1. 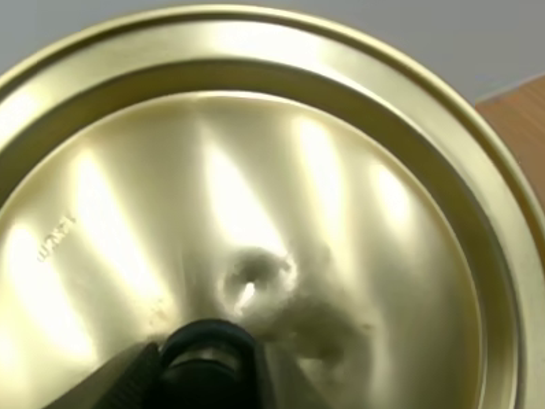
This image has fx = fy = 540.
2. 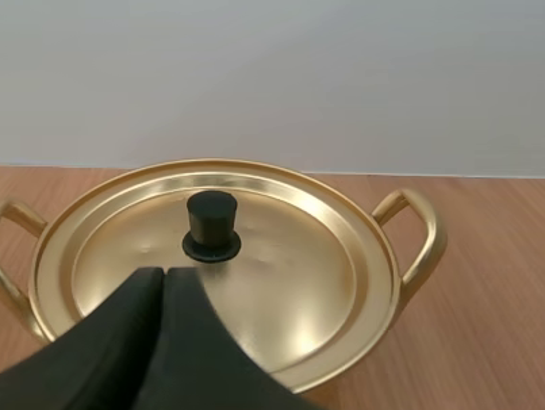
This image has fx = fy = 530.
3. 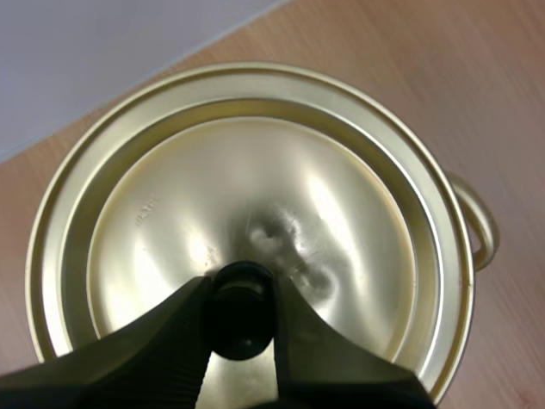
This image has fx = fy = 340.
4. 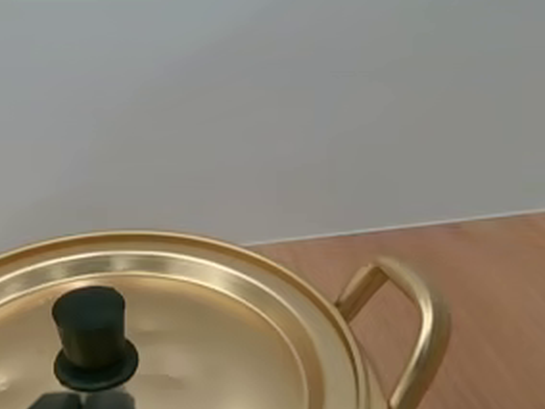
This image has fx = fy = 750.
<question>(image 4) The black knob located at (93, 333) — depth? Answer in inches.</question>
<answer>Approx. 8.6 inches.</answer>
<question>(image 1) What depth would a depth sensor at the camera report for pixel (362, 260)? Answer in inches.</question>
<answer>Approx. 6.4 inches.</answer>
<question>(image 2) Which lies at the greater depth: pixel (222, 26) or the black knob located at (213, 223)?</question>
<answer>Pixel (222, 26).</answer>
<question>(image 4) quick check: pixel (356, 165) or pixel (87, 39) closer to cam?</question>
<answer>Pixel (87, 39).</answer>
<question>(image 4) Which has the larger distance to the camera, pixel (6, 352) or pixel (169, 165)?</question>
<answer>Pixel (169, 165).</answer>
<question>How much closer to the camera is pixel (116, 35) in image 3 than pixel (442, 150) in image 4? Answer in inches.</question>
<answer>7.5 inches.</answer>
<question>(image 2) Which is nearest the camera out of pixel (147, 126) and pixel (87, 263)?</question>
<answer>Pixel (87, 263).</answer>
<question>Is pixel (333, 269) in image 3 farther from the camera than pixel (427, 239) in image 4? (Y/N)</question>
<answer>N.</answer>
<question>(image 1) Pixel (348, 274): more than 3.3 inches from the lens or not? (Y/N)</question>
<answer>Y.</answer>
